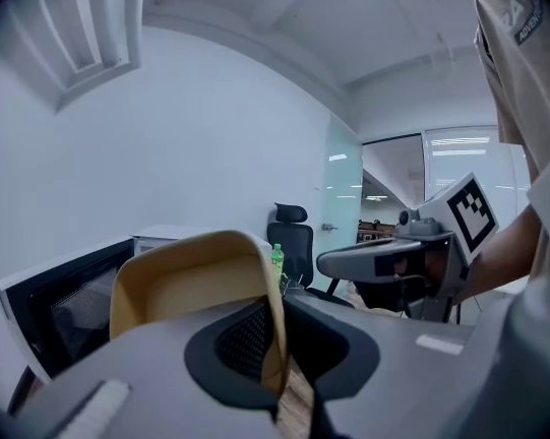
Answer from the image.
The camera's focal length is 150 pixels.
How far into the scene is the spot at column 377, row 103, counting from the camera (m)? Around 1.796 m.
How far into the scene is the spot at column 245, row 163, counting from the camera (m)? Around 1.144 m.
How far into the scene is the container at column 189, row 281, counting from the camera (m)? Around 0.128 m.
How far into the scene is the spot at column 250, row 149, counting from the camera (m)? Around 1.158 m.
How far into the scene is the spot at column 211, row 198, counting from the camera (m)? Around 1.026 m.
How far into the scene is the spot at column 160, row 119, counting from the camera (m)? Around 0.760 m.
